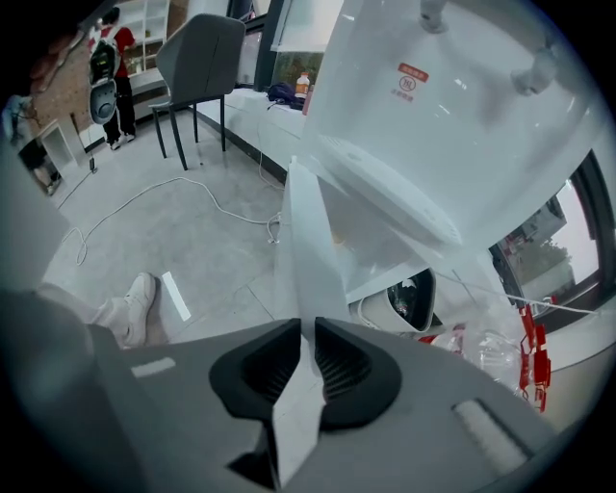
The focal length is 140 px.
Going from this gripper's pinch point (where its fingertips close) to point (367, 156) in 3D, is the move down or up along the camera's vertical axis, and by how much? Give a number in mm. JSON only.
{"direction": "up", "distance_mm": 170}

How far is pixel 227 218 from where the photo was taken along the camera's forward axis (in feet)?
1.94

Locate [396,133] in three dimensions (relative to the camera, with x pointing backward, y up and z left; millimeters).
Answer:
(-133, 138, -108)

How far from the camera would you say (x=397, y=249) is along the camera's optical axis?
249 millimetres

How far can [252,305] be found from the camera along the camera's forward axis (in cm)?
44.3

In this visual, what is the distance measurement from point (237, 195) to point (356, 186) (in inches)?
26.64

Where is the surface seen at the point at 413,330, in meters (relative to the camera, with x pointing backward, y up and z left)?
(-0.309, -0.225, -0.287)

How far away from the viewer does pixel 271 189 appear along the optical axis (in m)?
0.75

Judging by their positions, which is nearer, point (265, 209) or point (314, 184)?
point (314, 184)

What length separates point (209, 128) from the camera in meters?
1.05

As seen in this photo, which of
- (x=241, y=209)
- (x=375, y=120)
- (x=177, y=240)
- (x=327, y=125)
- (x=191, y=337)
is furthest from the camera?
(x=241, y=209)

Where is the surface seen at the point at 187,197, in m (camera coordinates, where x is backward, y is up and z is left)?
(-0.590, 0.249, 0.600)

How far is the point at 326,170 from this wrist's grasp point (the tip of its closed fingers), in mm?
181

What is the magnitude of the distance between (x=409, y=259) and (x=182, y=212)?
2.769 feet

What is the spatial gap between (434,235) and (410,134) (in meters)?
0.12

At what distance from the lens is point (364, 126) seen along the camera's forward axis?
150 millimetres

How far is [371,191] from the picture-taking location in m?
0.15

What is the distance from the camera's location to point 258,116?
0.61 meters

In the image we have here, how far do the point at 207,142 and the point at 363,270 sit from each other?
1437 millimetres

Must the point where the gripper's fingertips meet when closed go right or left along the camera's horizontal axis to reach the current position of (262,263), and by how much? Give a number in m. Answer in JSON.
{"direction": "left", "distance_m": 0.158}

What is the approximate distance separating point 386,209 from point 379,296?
279 millimetres

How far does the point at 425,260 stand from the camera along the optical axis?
0.17 metres

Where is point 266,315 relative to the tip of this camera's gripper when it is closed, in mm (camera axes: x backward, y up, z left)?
(-331, -167, 124)

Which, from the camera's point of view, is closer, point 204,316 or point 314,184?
point 314,184

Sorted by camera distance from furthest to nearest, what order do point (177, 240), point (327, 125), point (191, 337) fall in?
point (177, 240), point (191, 337), point (327, 125)

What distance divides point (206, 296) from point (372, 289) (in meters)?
0.51

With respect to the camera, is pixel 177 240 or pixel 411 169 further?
pixel 177 240
